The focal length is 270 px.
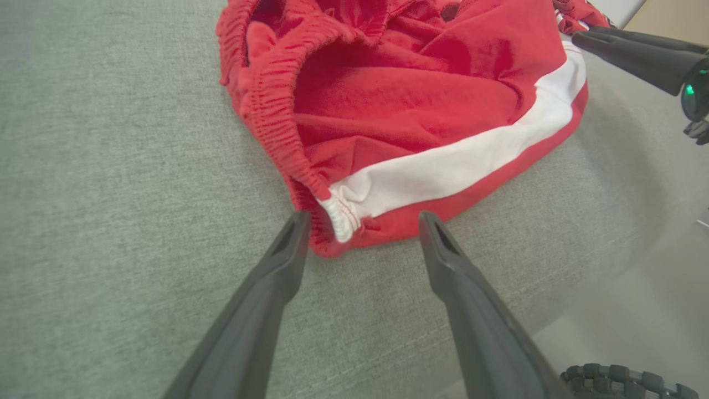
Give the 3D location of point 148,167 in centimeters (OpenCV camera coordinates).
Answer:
(-8.3, -1.0, 10.8)

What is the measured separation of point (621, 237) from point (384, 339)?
183 millimetres

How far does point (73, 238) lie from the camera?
88 millimetres

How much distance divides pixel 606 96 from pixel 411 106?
0.251 metres

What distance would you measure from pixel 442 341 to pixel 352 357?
41mm

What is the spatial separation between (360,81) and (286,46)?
5.4cm

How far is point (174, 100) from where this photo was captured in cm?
12.7

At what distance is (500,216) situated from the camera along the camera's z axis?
0.150m

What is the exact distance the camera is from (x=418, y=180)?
0.123 metres

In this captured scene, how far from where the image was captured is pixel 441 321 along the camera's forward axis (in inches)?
4.62

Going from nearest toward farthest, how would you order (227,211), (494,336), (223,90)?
(494,336) < (227,211) < (223,90)

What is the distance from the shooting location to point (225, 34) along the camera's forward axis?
117 millimetres

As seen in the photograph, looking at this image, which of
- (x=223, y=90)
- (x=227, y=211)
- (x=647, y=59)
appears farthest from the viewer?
(x=647, y=59)

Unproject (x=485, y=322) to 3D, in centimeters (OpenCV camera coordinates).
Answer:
(3.2, 3.1, 6.3)

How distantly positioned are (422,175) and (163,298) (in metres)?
0.110

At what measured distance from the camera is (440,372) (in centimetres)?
11.3

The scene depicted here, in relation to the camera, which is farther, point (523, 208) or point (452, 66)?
point (452, 66)

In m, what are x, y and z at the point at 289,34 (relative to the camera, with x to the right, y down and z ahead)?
(-0.025, -0.062, 0.105)

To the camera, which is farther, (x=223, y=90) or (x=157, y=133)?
(x=223, y=90)

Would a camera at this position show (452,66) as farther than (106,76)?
Yes

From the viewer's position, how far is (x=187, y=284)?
0.301 ft

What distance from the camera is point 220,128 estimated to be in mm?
125
